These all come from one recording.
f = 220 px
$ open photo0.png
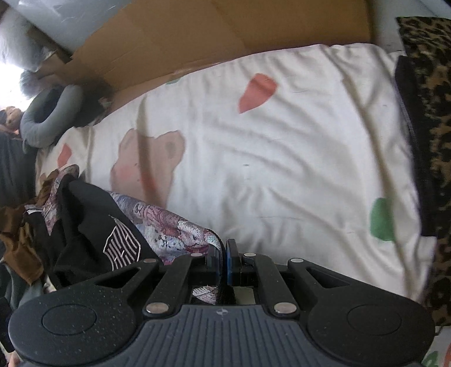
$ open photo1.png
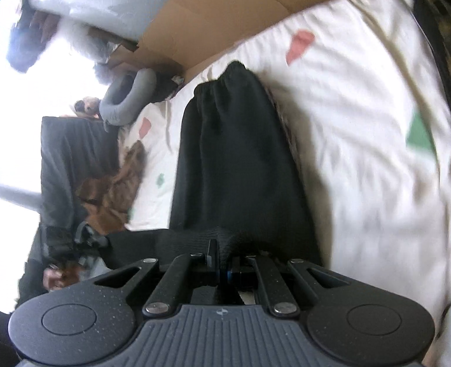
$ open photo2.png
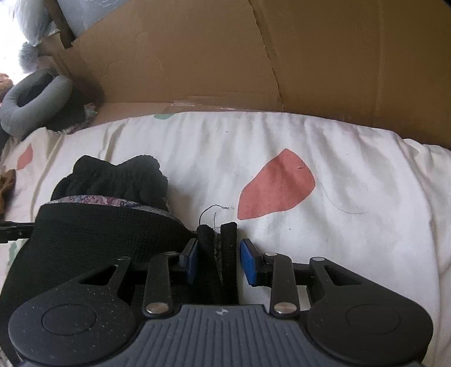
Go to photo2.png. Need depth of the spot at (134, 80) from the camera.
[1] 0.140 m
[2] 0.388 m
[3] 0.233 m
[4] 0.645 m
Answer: 2
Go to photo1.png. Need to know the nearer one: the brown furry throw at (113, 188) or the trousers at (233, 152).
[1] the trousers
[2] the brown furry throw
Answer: 1
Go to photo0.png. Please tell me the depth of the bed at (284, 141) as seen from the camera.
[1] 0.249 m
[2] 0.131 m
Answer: 1
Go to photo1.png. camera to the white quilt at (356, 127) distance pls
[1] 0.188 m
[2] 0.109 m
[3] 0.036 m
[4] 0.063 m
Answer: 1
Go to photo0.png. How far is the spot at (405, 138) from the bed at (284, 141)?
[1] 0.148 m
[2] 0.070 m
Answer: 1
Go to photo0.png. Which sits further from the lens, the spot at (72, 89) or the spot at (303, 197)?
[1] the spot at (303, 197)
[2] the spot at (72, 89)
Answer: 2
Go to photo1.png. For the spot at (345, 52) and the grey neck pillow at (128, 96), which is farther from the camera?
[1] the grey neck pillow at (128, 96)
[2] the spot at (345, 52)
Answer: 1
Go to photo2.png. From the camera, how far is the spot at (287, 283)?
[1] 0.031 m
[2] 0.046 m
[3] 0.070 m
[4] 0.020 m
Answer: 3
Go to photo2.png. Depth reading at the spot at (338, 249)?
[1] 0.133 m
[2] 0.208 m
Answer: 1
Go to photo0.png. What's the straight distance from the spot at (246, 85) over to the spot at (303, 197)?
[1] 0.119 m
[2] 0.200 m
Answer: 2
